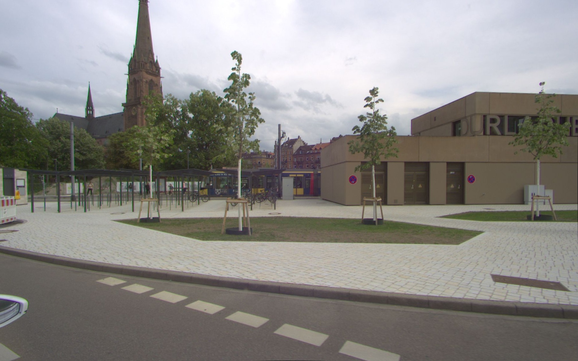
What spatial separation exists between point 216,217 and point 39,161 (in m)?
67.8

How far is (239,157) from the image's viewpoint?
9964 mm

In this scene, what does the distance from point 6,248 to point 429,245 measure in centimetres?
1054

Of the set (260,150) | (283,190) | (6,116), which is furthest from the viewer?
(6,116)

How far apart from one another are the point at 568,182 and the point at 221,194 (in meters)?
29.2

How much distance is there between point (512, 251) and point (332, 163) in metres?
17.0

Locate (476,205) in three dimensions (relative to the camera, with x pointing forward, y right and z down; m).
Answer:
(19.88, 12.59, 1.28)

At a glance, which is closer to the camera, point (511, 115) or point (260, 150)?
point (260, 150)

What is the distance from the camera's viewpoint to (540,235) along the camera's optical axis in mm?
9287

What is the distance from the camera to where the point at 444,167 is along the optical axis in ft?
66.2

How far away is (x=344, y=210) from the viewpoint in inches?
694

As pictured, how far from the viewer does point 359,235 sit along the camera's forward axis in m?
9.71

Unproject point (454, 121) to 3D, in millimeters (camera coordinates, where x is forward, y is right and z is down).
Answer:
(22715, 12682, -4778)

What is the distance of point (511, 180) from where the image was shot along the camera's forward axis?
810 inches

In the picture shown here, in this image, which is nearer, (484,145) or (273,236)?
(273,236)

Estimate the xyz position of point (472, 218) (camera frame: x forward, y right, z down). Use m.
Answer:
(14.39, 8.89, 1.53)

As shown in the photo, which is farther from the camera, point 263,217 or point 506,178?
point 506,178

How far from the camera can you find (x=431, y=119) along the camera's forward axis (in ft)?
84.6

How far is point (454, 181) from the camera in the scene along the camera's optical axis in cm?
2057

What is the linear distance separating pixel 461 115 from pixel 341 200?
10.9m

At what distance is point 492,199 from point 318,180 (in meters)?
16.3

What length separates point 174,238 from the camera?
8435 millimetres

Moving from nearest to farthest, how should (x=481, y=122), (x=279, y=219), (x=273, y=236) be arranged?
1. (x=273, y=236)
2. (x=279, y=219)
3. (x=481, y=122)
